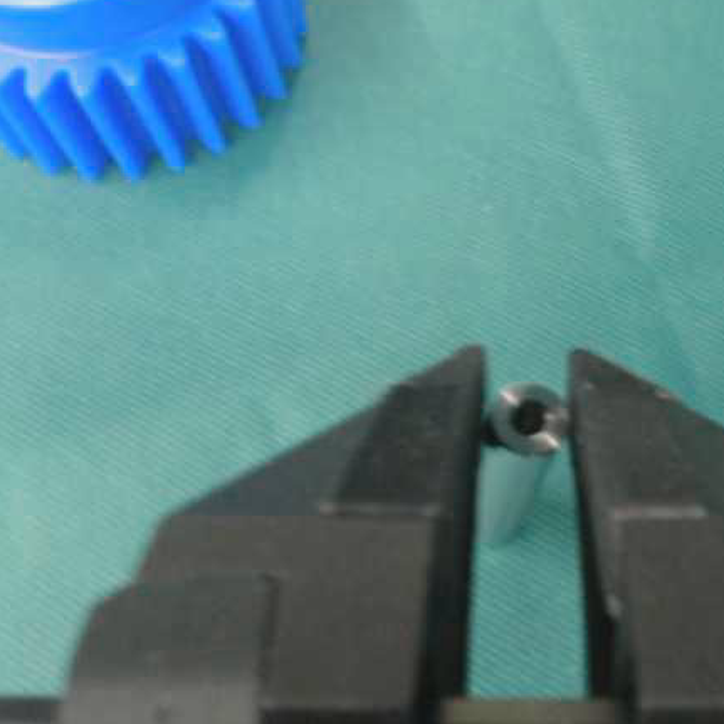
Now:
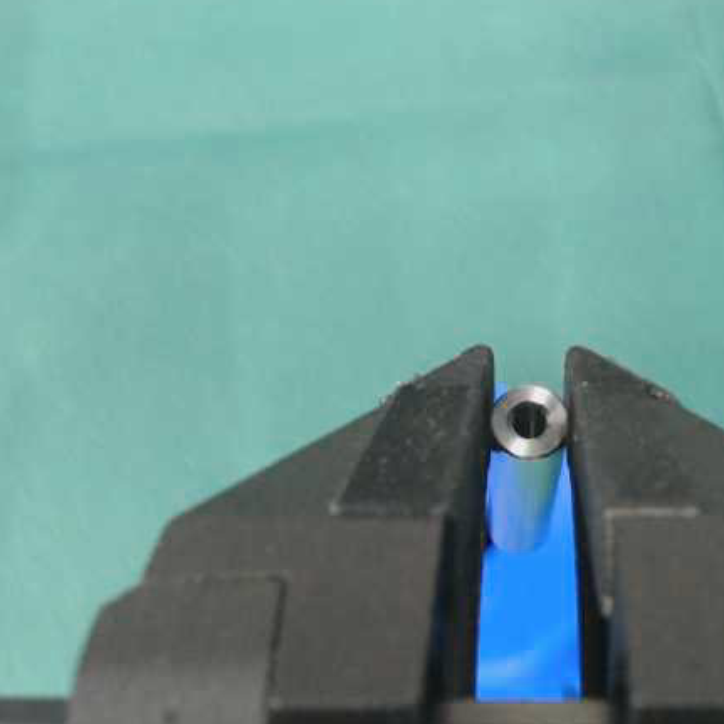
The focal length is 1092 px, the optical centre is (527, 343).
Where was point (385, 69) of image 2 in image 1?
out of view
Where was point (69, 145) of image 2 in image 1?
out of view
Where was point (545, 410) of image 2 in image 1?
moved
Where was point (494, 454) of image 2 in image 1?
moved
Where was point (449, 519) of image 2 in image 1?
on the gripper
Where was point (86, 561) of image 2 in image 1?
out of view
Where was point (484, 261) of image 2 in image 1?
out of view
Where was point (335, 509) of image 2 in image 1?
on the gripper
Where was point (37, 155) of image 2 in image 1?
out of view
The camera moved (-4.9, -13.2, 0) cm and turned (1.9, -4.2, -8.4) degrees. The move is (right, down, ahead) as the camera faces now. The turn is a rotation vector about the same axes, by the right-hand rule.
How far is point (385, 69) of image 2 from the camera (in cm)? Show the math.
Same point in image 1: out of view, so can't triangulate
Depth ~ 34.3 cm
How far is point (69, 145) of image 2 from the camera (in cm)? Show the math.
Same point in image 1: out of view, so can't triangulate
Depth ~ 33.1 cm
